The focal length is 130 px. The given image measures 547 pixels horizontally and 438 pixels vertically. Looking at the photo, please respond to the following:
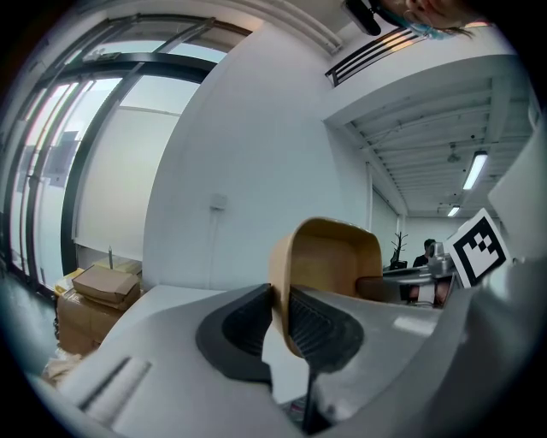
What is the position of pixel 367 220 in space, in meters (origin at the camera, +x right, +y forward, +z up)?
(1.317, 1.609, -0.008)

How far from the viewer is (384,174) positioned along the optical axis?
1.837 m

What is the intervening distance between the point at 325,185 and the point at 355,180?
0.679m

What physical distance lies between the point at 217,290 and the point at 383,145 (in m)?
2.570

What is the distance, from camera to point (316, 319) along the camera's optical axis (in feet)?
0.207

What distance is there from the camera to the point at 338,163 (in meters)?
1.244

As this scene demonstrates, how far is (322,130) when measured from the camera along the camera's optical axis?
1.127 metres

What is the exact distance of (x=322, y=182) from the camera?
109.6 centimetres

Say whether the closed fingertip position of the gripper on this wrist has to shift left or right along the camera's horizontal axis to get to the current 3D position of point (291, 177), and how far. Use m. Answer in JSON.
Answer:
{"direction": "right", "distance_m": 0.113}

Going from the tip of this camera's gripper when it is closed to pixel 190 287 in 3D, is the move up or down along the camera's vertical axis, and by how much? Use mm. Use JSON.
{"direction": "down", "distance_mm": 319}

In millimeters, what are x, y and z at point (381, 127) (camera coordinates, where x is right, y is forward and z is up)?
(1364, 1157, 1193)

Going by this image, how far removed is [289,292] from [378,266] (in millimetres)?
145

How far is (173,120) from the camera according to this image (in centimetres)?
75.1

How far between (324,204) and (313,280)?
3.470 ft

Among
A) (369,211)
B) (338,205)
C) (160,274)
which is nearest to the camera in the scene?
(160,274)

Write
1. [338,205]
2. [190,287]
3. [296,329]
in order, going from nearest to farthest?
[296,329], [190,287], [338,205]

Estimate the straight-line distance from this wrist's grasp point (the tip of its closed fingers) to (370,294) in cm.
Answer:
13.7

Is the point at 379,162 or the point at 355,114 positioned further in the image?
the point at 379,162

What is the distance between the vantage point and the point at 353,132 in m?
1.280

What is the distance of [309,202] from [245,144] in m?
0.639

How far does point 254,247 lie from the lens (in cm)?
78.1

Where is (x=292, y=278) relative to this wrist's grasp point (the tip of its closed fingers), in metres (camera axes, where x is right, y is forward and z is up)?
(0.011, 0.027, -0.013)

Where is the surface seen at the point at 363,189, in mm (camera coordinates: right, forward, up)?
(1227, 1568, 422)

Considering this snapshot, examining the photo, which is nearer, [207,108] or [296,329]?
[296,329]

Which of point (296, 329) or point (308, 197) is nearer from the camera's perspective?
point (296, 329)

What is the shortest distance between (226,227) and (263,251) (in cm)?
27.6

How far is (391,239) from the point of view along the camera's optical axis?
2909 mm
